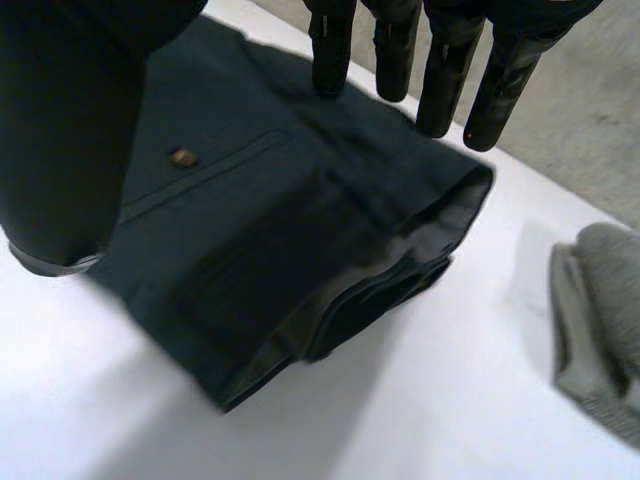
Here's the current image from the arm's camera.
(1) Who's farther from the camera here, the towel seen at 600,320 or pixel 357,427?
Solution: the towel seen at 600,320
(2) Camera distance of pixel 366,45 in millimeters? No need to be exact.
Solution: 671 mm
(3) what is distance of pixel 626,257 to the camera
I need it in millimeters. No need to be exact.
Solution: 316 mm
(4) depth from camera for pixel 19,272
I need it in millimeters. No need to be exact.
Solution: 173 mm
(5) Depth estimate for pixel 256,440, please. I need it in millimeters. No need to be exact.
Solution: 159 mm
(6) How far off is pixel 108,399 from whoever took this picture in millimeters? No need to be exact.
Solution: 149 mm
(7) Distance from camera to pixel 604,54: does it exceed 1100 mm? (Y/N)
Solution: N
